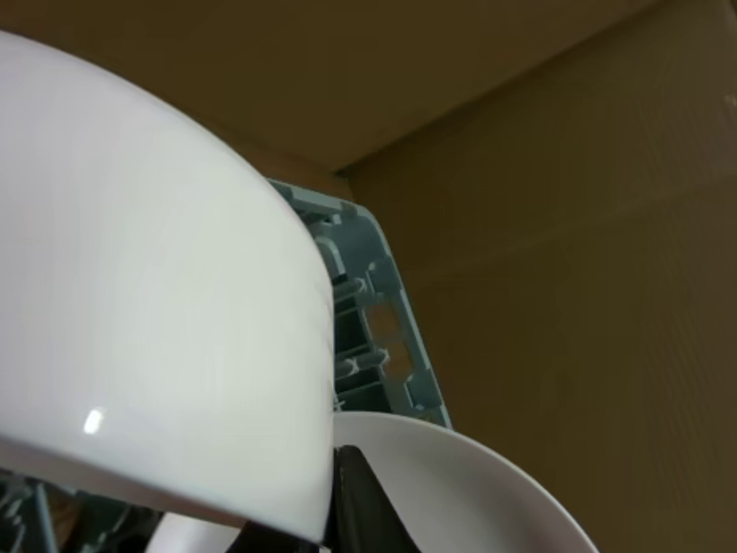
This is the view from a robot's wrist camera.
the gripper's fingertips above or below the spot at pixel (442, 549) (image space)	Above.
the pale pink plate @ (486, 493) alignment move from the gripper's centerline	0.059 m to the right, then 0.075 m down.
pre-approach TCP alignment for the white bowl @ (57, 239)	0.033 m to the left, then 0.049 m up.
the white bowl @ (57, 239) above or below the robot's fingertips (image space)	Above.
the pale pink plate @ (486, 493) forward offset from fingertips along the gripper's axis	0.066 m.
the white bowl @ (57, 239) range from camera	0.065 m.
